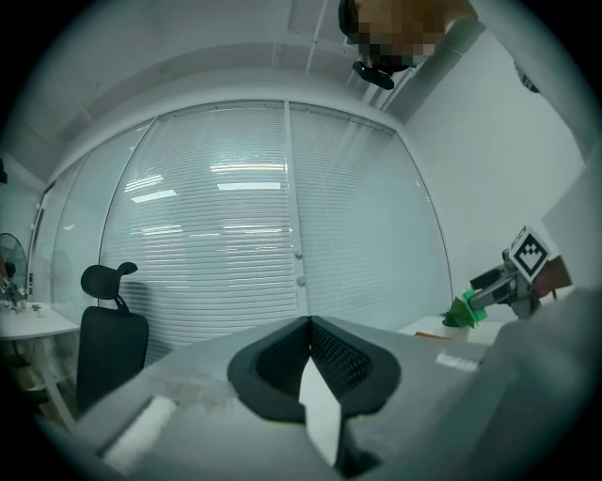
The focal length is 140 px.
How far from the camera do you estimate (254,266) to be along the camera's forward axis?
52.3 centimetres

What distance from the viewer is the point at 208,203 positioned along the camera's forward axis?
1.772 ft

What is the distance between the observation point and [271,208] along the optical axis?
0.59 m

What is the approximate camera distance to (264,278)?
1.705ft

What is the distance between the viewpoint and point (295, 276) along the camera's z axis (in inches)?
21.19

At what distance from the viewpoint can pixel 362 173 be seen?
752mm

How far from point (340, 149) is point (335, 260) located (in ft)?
2.23

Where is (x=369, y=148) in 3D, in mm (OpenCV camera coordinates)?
(464, -645, 832)

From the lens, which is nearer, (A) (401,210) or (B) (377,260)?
(B) (377,260)

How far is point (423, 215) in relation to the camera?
2.577 ft

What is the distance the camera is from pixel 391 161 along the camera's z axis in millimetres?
851

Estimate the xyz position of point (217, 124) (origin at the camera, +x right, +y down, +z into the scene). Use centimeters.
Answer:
(-52.4, -72.7, 65.3)

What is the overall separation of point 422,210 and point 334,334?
1117 mm

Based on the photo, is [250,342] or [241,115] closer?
[250,342]

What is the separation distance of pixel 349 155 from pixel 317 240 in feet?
1.95

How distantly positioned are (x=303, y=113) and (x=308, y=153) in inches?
17.66

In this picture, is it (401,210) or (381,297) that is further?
(401,210)
